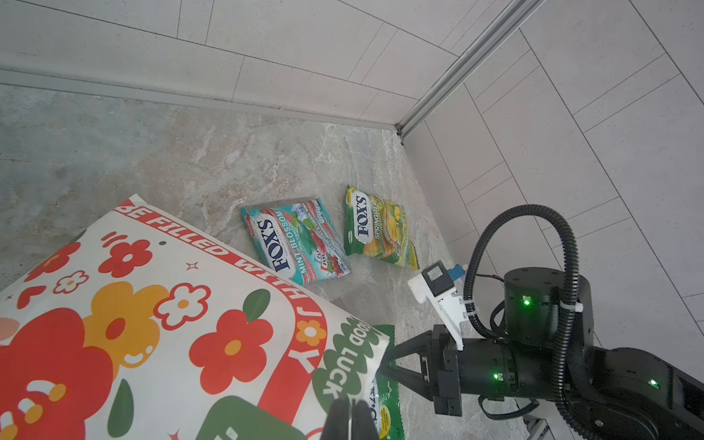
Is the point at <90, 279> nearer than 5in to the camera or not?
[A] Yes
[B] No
[B]
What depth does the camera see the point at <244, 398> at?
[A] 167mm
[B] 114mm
[A]
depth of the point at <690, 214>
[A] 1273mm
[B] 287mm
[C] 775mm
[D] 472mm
[D]
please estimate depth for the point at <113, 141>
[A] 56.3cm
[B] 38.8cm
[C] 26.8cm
[B]
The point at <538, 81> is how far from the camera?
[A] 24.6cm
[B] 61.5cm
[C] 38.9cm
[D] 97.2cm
[B]
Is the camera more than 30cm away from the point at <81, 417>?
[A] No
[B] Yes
[A]
